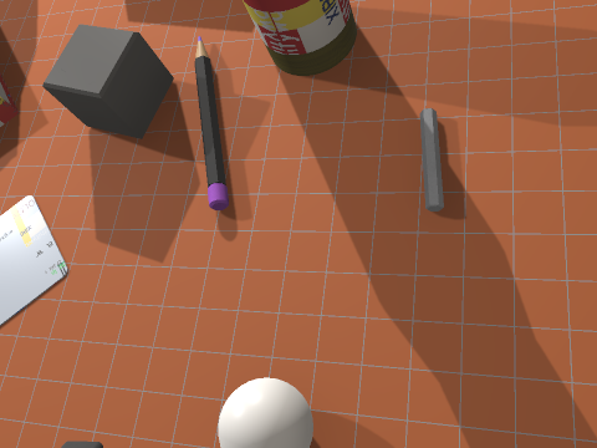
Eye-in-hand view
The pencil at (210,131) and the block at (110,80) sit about 0.048 m from each other.
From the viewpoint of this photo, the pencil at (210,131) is 0.257 m away.
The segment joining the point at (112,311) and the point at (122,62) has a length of 0.109 m.
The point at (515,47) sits 0.238 m from the camera.
